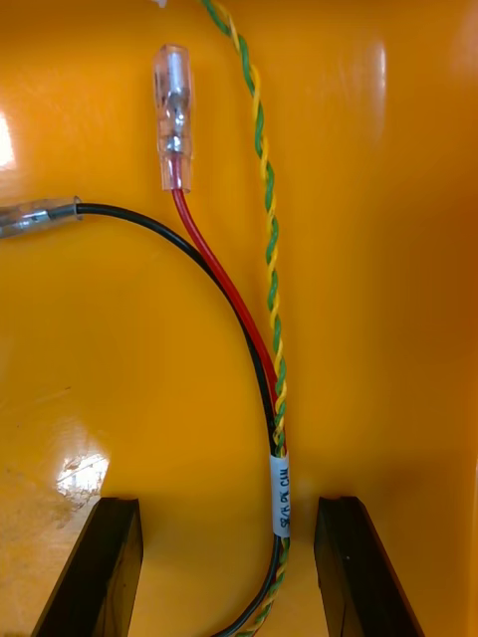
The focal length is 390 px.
depth check: pixel (x=351, y=422) vs pixel (x=425, y=67), which is farther
pixel (x=351, y=422)
Pixel (x=223, y=628) and pixel (x=28, y=151): which of them is farther from the lens?
pixel (x=223, y=628)
Taking pixel (x=360, y=207) as the closer one, how much farther is pixel (x=383, y=479) in inches? Just the number.
0.8
Report the point-to-point distance between the white label sleeve @ (x=282, y=499) and pixel (x=351, y=422). In inches, please. Just the number.
1.0
Report the point-to-point distance between pixel (x=223, y=628) and pixel (x=28, y=151). In inches, please. Just the number.
5.3
